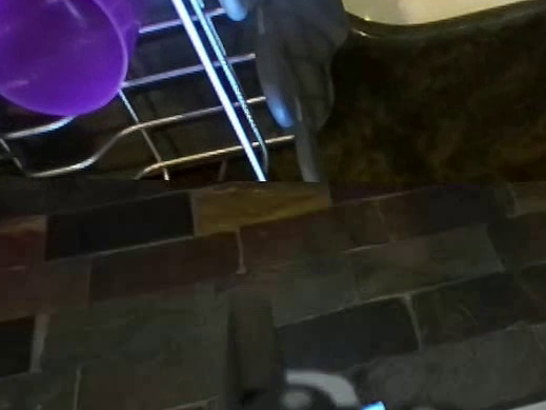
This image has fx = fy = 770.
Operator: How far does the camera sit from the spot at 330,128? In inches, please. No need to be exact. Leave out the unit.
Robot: 23
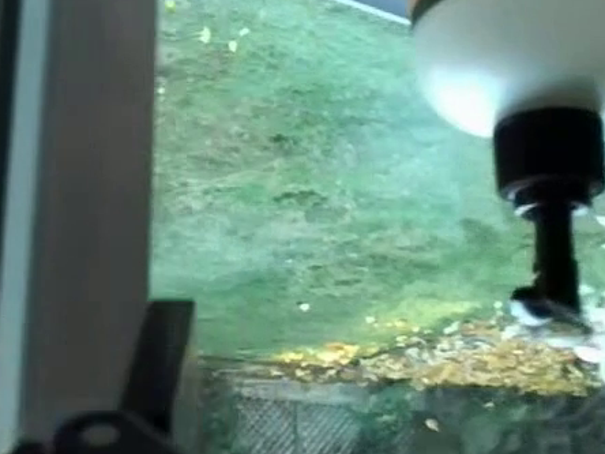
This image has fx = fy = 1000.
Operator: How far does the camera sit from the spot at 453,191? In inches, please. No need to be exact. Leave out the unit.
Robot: 17
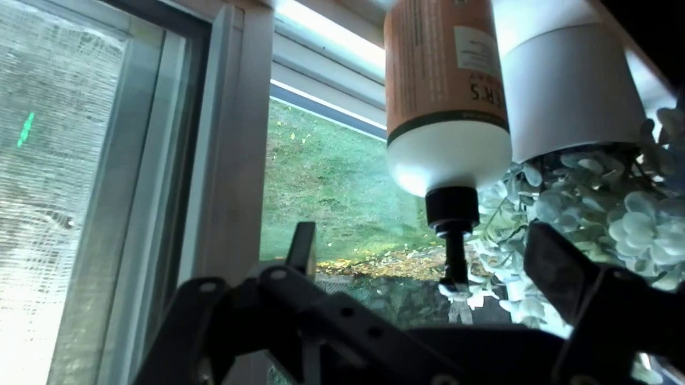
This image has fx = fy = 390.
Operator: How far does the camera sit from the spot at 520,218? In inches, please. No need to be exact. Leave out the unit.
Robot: 11
